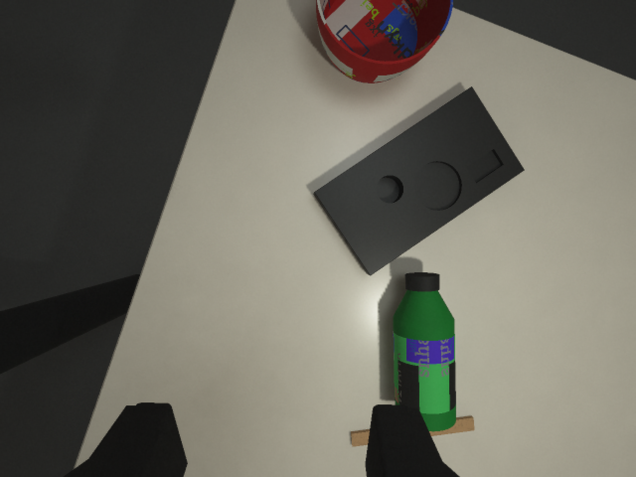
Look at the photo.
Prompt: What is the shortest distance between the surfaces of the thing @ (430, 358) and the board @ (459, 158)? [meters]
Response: 0.016

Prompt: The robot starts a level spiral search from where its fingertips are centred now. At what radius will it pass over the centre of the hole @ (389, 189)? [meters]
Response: 0.129

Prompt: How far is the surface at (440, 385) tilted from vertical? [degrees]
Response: 79

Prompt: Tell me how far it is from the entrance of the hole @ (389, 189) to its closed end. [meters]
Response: 0.015

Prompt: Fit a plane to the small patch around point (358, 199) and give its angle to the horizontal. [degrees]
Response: 0

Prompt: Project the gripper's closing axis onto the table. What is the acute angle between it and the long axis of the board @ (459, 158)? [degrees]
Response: 35

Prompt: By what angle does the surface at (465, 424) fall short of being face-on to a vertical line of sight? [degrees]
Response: 1

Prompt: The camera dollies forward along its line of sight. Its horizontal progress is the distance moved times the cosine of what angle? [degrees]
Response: 87

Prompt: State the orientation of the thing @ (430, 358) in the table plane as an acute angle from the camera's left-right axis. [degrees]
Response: 88

